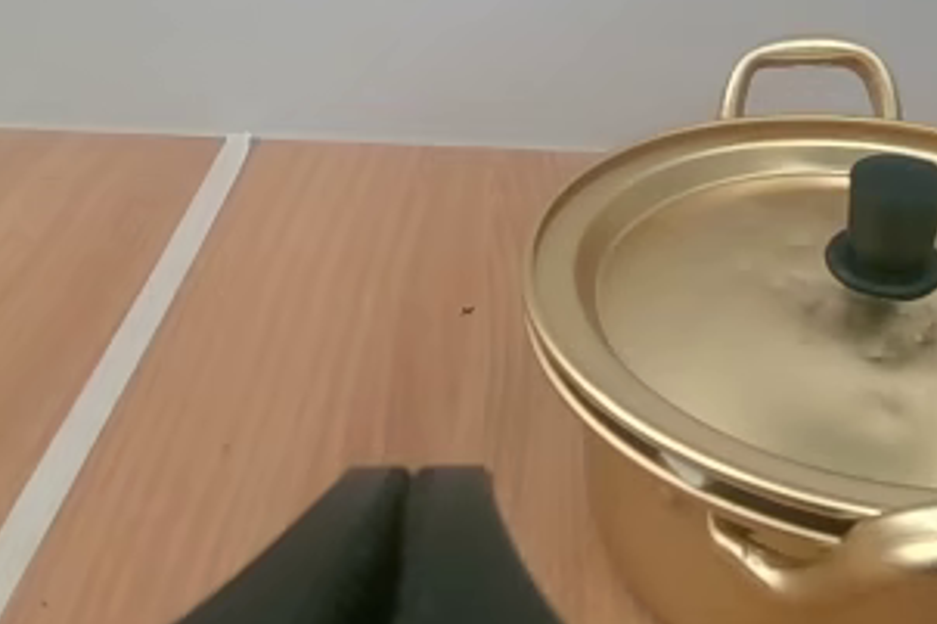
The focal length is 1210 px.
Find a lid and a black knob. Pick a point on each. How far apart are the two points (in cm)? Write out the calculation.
Lid: pixel (860, 315), depth: about 27.1 cm
Black knob: pixel (888, 259), depth: about 27.7 cm
Offset across the image: about 1.5 cm
Depth offset = 27.7 - 27.1 = 0.6 cm
Total distance = sqrt(offset across the image^2 + depth offset^2) = sqrt(1.5^2 + 0.6^2) = 1.6 cm
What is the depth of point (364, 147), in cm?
50.3
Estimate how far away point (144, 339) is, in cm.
38.5
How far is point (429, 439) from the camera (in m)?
0.348
